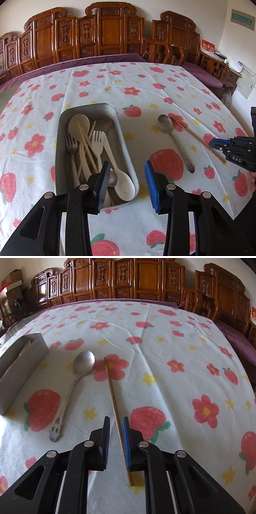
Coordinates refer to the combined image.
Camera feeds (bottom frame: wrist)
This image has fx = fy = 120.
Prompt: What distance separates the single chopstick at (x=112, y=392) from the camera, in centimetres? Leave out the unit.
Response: 17

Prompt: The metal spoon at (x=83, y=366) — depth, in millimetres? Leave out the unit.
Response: 198

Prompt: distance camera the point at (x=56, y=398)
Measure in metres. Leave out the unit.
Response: 0.17

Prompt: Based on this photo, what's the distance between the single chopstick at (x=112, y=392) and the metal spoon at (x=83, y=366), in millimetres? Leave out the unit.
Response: 72

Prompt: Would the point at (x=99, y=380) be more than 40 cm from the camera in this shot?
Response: no

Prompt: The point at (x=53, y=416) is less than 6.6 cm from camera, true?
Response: no

